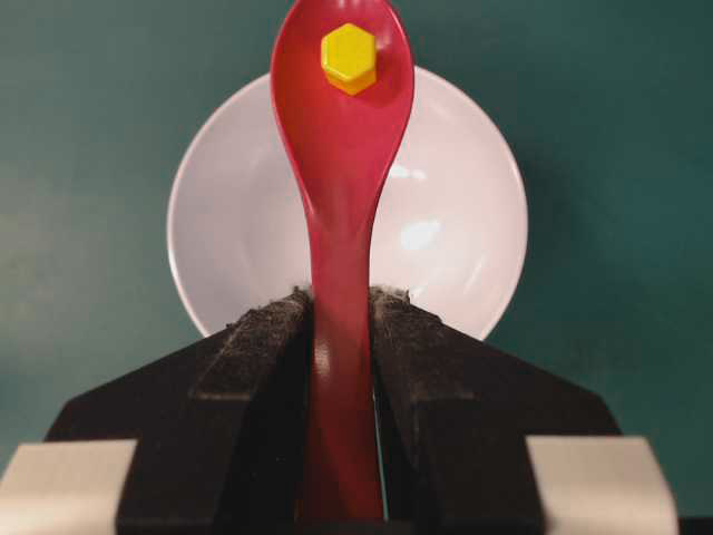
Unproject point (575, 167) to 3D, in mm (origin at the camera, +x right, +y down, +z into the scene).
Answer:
(117, -58, 379)

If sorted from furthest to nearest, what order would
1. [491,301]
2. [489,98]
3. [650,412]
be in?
1. [489,98]
2. [650,412]
3. [491,301]

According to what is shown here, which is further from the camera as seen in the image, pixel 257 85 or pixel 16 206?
pixel 16 206

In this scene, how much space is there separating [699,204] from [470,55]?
5.64 inches

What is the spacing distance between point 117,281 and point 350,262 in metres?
0.247

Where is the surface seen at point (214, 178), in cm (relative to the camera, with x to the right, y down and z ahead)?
(-6.3, -4.5, 33.2)

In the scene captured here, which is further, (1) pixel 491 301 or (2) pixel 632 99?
(2) pixel 632 99

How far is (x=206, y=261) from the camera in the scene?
0.325 meters

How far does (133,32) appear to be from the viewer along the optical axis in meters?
0.406

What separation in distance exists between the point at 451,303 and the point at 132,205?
17.7cm

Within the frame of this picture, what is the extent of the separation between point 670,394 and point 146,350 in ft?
0.855

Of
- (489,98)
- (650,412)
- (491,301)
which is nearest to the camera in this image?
(491,301)

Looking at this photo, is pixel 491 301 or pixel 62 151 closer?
pixel 491 301

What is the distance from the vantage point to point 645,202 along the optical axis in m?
0.374

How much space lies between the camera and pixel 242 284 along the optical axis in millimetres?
340

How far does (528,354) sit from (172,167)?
21.0 centimetres

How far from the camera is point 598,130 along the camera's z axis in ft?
1.257

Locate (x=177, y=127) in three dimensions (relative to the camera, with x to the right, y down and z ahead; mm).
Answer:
(-94, -81, 392)

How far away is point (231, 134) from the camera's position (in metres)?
0.332

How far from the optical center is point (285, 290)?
35.5cm

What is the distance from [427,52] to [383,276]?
0.130 m

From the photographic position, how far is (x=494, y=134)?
312 millimetres

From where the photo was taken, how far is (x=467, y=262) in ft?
1.115
